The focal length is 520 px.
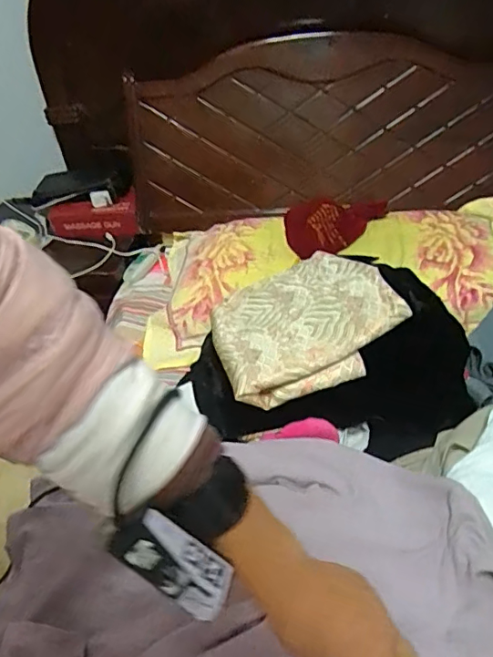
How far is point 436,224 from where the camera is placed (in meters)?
0.995

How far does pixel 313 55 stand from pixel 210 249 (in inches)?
17.17

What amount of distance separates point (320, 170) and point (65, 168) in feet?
2.080

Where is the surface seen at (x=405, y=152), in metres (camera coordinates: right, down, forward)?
(0.346, -0.383, 1.136)

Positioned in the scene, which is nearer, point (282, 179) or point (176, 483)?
point (176, 483)

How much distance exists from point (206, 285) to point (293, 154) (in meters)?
0.419

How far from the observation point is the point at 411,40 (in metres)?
1.034

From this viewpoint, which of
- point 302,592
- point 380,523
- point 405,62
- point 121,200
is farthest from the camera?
point 121,200

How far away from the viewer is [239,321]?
74.4 cm

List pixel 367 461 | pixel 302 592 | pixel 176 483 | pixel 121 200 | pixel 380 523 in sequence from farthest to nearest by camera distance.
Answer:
pixel 121 200
pixel 367 461
pixel 380 523
pixel 302 592
pixel 176 483

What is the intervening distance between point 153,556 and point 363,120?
1.072 m

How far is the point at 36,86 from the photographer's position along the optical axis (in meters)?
1.259

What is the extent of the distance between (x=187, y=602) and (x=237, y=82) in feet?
3.342

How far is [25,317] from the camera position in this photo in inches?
10.17

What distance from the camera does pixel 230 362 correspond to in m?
0.677

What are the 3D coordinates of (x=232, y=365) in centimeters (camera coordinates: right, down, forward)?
(-1.7, 4.8, 67.0)

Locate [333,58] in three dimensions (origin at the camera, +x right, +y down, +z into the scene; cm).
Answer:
(17.1, -53.0, 104.0)

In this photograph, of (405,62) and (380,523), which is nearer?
(380,523)

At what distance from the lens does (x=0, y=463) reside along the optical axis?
1387 mm

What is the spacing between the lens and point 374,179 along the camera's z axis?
1.137 metres

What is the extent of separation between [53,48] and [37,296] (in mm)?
1156

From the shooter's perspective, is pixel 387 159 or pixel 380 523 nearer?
pixel 380 523

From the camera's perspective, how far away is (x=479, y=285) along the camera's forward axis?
88.3 cm
